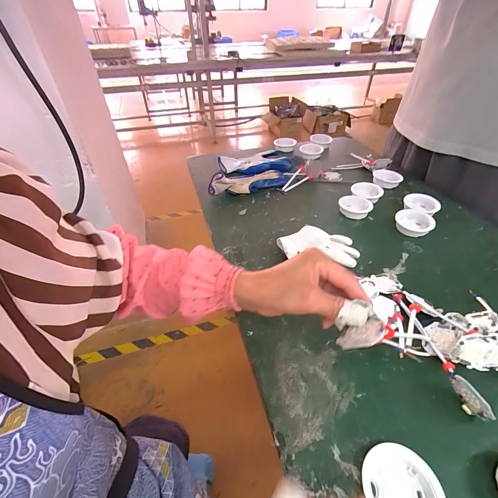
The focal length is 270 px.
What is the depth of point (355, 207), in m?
0.603
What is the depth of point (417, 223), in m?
0.555
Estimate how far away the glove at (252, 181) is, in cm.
68.6
